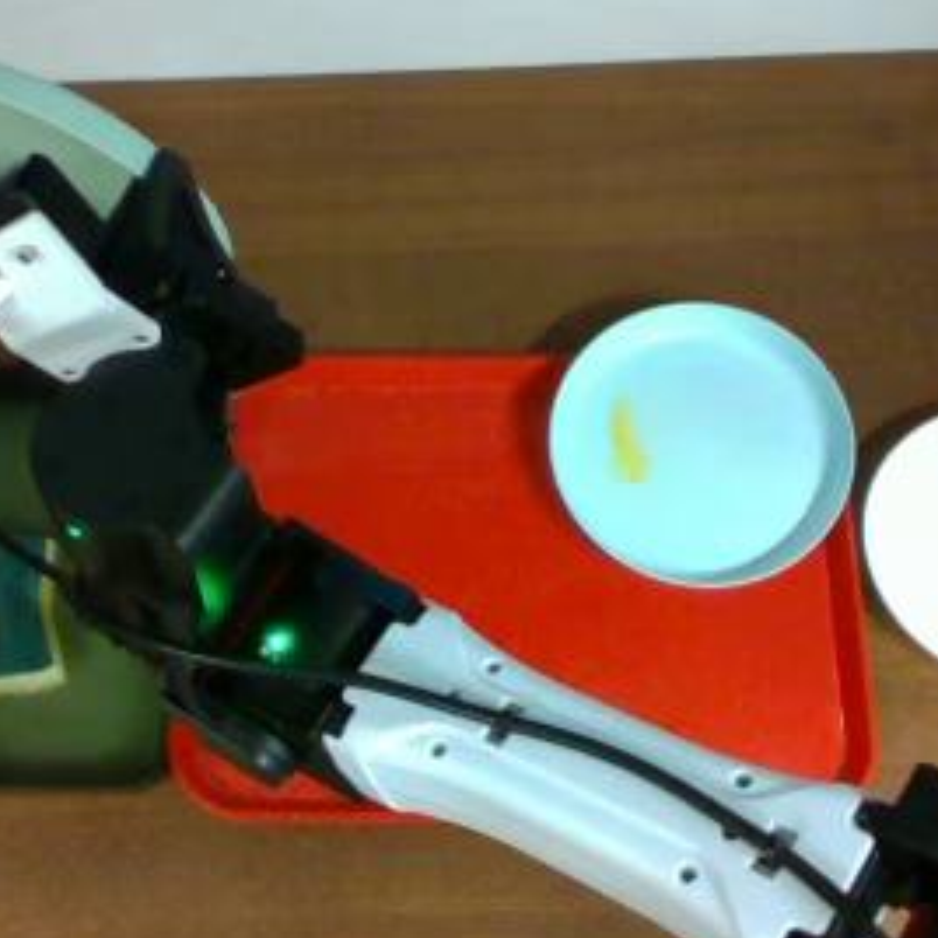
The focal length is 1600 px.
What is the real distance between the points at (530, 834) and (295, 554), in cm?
15.2
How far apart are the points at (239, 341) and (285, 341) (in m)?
0.018
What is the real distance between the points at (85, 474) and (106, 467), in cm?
0.7
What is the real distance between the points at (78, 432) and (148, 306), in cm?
9.9
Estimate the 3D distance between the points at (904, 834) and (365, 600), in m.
0.199
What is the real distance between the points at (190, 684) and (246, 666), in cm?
2.2
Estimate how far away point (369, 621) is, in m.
0.556
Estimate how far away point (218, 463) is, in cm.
51.0
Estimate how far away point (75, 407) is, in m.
0.517
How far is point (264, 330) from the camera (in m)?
0.606
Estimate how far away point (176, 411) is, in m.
0.517
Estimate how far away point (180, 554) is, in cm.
50.2
